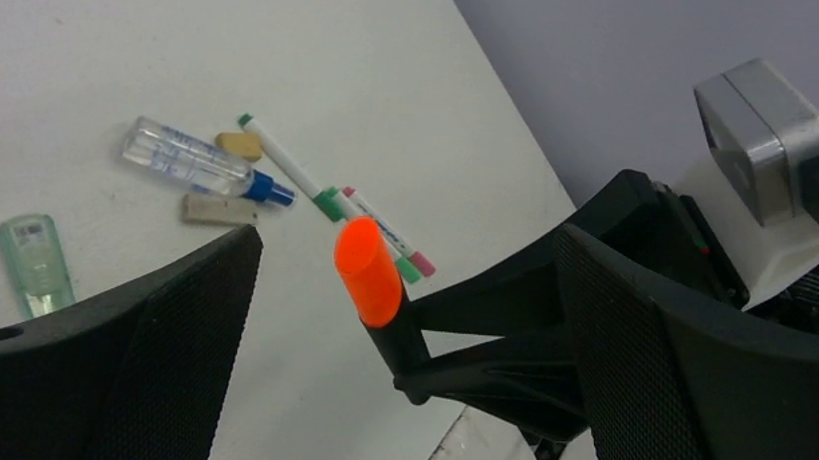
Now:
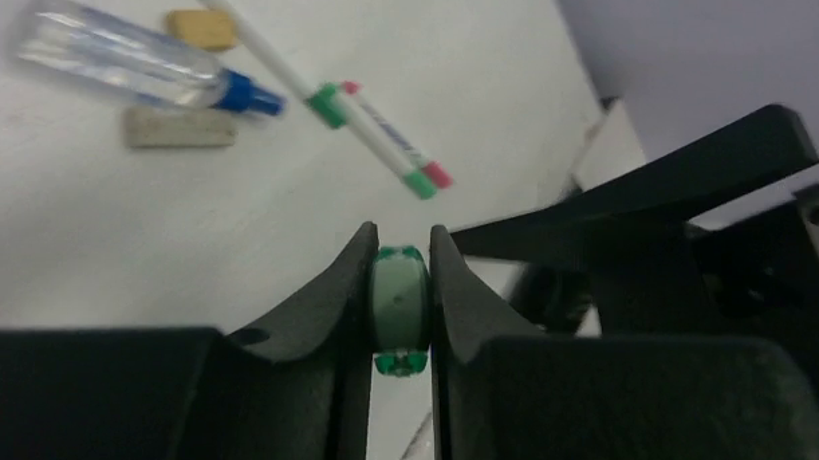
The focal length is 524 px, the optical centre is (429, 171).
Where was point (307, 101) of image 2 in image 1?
[314, 198]
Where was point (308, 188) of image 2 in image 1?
[312, 263]
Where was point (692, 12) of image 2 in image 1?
[645, 133]
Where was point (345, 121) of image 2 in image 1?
[344, 215]
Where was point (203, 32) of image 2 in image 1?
[240, 146]
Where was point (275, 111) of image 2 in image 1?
[288, 203]
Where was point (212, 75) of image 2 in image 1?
[244, 174]
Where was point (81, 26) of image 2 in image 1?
[161, 137]
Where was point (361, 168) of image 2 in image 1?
hidden
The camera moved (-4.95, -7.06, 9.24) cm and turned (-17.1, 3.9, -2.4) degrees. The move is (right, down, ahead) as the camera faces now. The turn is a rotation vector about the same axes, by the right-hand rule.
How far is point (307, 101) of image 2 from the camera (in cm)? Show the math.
Same point in image 1: (314, 198)
Lens distortion: small
With the camera's turn undone = (314, 198) rotated by (17.1, -3.9, 2.4) degrees = (274, 32)
Shift in y = 32 - 101 = -69 px
Pixels from centre = 32 - 171 = -139 px
Depth = (focal length * move down - pixels from centre * move ahead) / shift = (524 * (-7.06) - (-139) * 9.24) / (-69) = (-3699.44 - (-1284.36)) / (-69) = -2415.08 / (-69) = 35.0 cm
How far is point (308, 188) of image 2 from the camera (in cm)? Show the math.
Same point in image 1: (312, 263)
Lens distortion: small
With the camera's turn undone = (312, 263) rotated by (17.1, -3.9, 2.4) degrees = (274, 100)
Shift in y = 100 - 188 = -88 px
Pixels from centre = 100 - 171 = -71 px
Depth = (focal length * move down - pixels from centre * move ahead) / shift = (524 * (-7.06) - (-71) * 9.24) / (-88) = (-3699.44 - (-656.04)) / (-88) = -3043.4 / (-88) = 34.6 cm
